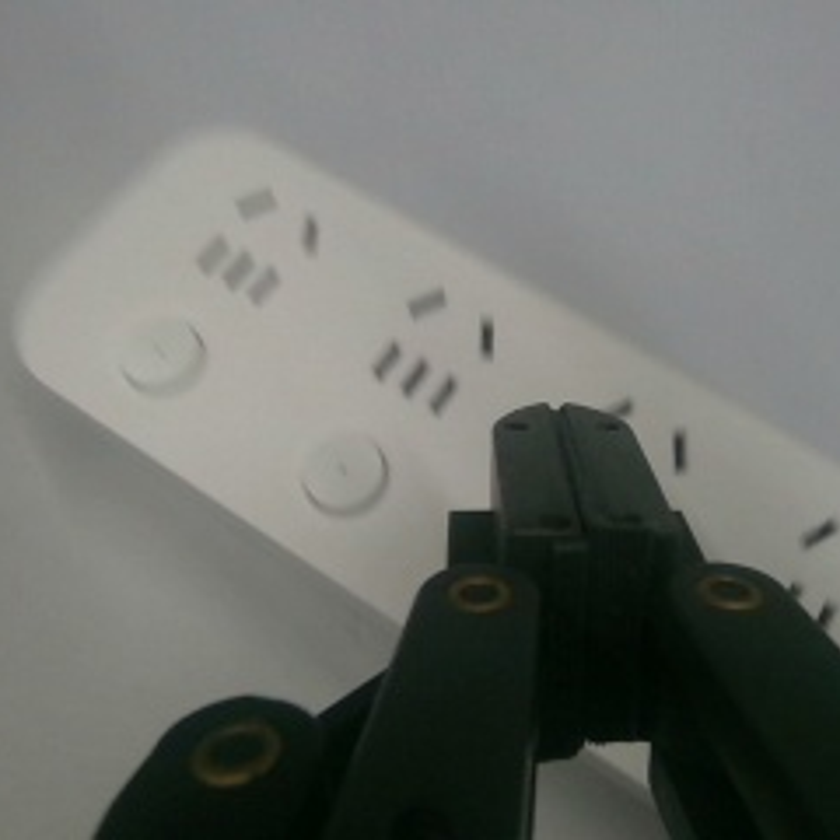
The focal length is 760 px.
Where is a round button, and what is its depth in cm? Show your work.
Pixel: (344, 470)
Edges: (302, 474), (386, 474)
Apparent span = 386 − 302 = 84 px
Actual span ≈ 1.5 cm
Distance = focal length × actual span ÷ apparent span = 760 × 1.5 ÷ 84 = 13.6 cm
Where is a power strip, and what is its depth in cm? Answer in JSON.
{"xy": [274, 334], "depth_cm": 14.6}
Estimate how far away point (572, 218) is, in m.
0.195
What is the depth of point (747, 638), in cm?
6.2
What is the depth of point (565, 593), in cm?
7.1
